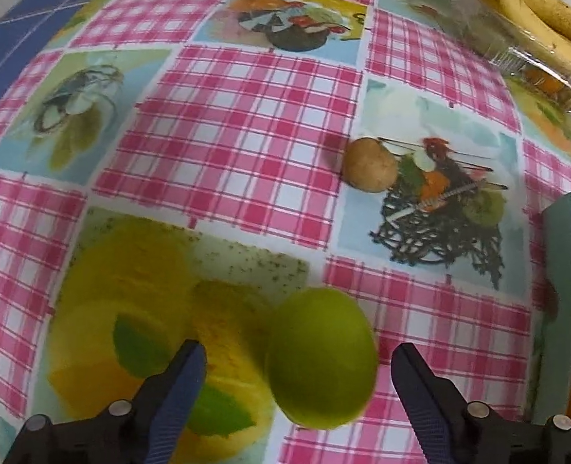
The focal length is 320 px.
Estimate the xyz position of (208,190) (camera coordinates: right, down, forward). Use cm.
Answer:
(-3.5, -1.9, 13.9)

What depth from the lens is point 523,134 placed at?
0.17 m

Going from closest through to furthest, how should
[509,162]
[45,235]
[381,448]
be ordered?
1. [381,448]
2. [45,235]
3. [509,162]

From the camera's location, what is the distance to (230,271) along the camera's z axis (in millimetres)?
126

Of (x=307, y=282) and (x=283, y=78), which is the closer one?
(x=307, y=282)

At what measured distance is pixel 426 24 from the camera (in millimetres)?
221

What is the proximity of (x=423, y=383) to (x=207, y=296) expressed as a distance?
3.37 inches

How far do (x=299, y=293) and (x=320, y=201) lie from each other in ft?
0.18

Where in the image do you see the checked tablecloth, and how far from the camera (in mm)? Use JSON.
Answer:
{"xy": [239, 114], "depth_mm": 157}

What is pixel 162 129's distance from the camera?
0.15 m

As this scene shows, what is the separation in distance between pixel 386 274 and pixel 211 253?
7.5 centimetres

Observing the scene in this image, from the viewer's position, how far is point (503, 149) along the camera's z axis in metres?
0.16

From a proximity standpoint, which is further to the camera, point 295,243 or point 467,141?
point 467,141

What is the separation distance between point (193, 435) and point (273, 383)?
4.6 centimetres

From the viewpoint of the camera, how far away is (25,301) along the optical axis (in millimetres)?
112

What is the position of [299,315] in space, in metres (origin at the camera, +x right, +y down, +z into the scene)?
(0.004, 0.025, 0.092)

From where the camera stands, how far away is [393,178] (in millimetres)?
131

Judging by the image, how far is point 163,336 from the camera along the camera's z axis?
114 mm
